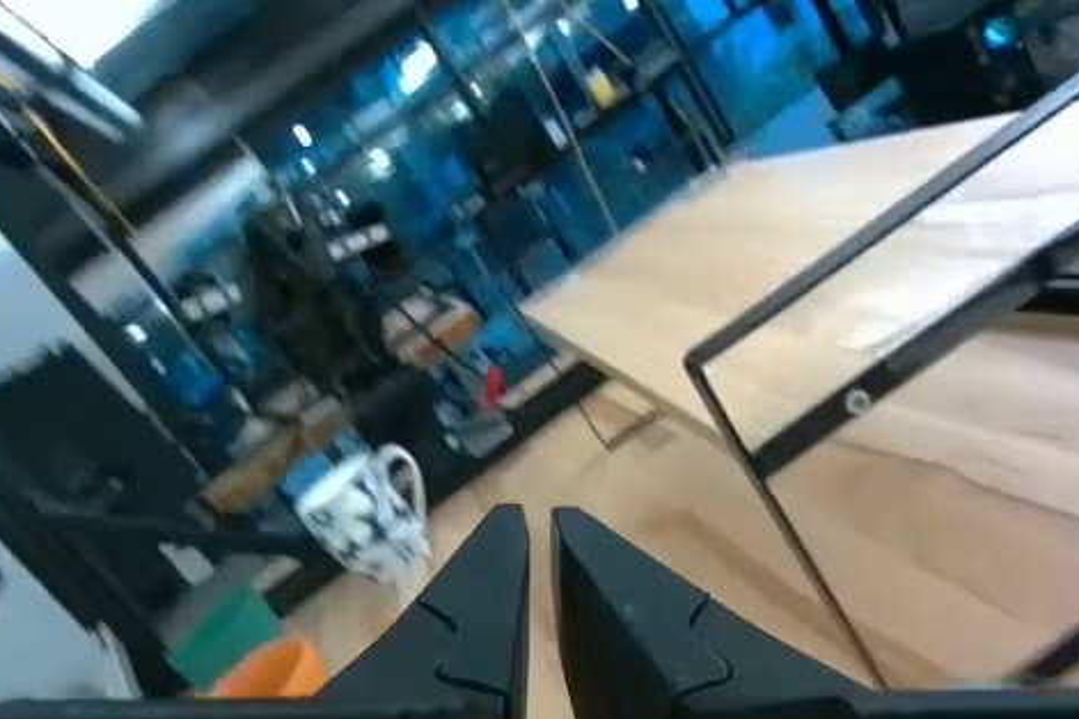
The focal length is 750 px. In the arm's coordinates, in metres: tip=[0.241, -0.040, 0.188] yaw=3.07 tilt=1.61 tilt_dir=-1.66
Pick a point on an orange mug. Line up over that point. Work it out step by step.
Orange mug: at (266, 665)
Spot straight below the gripper: below the picture
Offset right in the picture ≈ -0.249 m
Offset up in the picture ≈ 0.280 m
Picture right, in the arm's axes = (cos(yaw), sin(yaw)) = (cos(3.07), sin(3.07)) = (-0.997, 0.072)
Picture up, in the arm's axes = (-sin(yaw), cos(yaw)) = (-0.072, -0.997)
Move = offset right × picture right + offset up × picture up = -0.249 × (-0.997, 0.072) + 0.280 × (-0.072, -0.997) = (0.228, -0.297) m
Target = tip + move = (0.241, -0.040) + (0.228, -0.297) = (0.469, -0.337) m
Distance to move = √(0.228² + (-0.297)²) = 0.374 m
Already lined up (within 0.02 m)? 0.374 ≥ 0.02, so no
